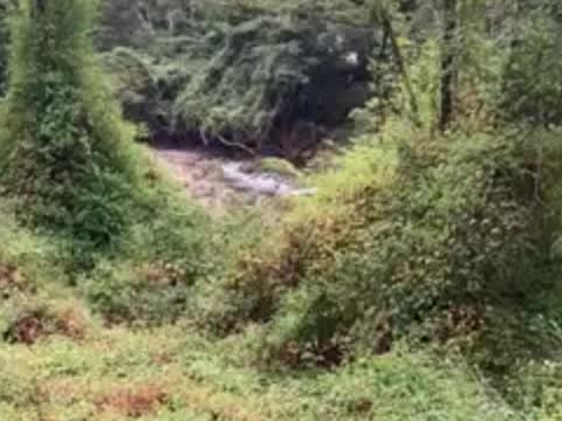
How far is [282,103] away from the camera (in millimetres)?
32225

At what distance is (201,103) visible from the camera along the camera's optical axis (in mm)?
32746

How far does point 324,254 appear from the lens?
41.3 ft

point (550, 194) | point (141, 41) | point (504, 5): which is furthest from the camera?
point (141, 41)

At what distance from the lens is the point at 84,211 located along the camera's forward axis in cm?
1645

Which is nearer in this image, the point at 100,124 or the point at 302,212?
the point at 302,212

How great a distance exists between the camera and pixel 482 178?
456 inches

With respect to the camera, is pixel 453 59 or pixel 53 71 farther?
pixel 53 71

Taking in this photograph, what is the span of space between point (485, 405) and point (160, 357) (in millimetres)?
3952

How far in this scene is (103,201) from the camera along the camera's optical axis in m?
16.6

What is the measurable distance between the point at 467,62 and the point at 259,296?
145 inches

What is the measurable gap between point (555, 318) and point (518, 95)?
7.70 feet

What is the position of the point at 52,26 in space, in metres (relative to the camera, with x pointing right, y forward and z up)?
(-3.43, 16.88, 2.76)

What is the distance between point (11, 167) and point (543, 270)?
8478mm

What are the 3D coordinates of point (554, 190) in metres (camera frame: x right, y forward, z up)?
(2.78, 11.54, 0.21)

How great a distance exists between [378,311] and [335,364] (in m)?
0.72

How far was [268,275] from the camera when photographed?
44.1ft

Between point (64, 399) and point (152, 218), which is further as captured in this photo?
point (152, 218)

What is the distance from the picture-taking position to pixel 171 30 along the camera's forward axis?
37660 millimetres

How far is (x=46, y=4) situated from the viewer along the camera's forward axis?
16.9 m

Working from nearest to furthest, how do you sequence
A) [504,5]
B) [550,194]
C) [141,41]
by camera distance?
[550,194] → [504,5] → [141,41]

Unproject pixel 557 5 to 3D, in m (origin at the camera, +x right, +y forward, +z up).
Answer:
(3.08, 12.61, 2.28)

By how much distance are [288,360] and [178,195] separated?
617 cm
